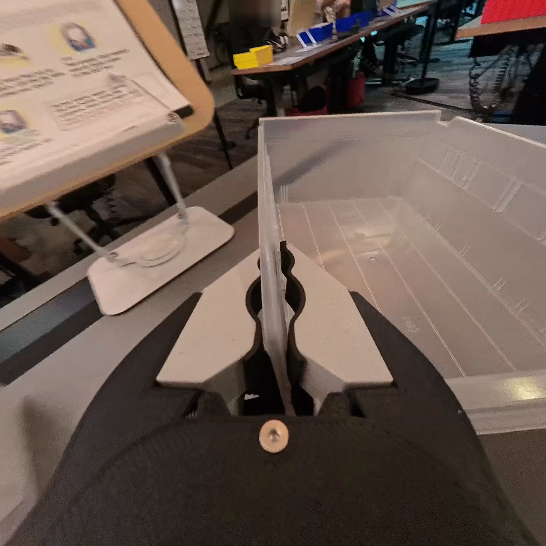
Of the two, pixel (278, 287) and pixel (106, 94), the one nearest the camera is pixel (278, 287).
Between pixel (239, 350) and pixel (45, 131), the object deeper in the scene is pixel (45, 131).
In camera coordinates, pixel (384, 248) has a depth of 0.26 m.
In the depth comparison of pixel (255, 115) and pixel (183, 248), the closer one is pixel (183, 248).
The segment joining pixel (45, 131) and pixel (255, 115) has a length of 4.09 m.
